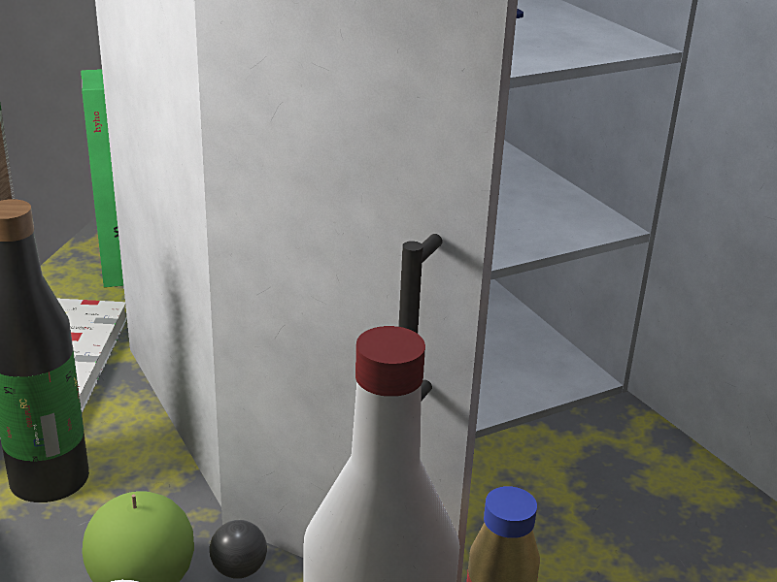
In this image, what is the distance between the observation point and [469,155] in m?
0.562

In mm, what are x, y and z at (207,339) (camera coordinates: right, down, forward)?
(-126, 33, 751)

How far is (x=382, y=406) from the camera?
0.466 m

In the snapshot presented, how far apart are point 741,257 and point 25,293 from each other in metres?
0.520

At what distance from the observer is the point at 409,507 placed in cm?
49.0

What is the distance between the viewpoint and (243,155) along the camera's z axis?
633 millimetres

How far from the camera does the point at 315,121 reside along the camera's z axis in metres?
0.598

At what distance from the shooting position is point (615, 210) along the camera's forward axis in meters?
0.918

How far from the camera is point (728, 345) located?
33.22 inches

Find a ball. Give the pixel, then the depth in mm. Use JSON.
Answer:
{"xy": [238, 549], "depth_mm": 730}

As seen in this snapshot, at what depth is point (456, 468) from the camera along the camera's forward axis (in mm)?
662

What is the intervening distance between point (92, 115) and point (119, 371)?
0.240 m

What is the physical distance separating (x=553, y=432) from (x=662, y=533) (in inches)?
5.40

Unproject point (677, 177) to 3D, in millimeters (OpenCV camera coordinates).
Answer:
(227, -89, 848)

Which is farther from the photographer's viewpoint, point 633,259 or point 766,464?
point 633,259

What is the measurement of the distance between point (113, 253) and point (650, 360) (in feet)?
1.737

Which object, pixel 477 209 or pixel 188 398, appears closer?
pixel 477 209

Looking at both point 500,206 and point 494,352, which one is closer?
point 500,206
